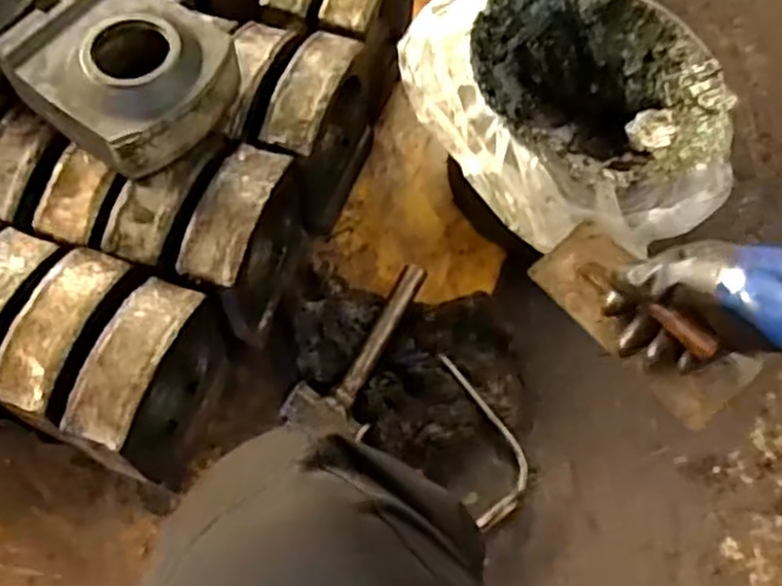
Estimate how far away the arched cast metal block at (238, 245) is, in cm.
79.2
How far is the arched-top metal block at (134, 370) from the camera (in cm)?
73.1
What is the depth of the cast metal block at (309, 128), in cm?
87.2
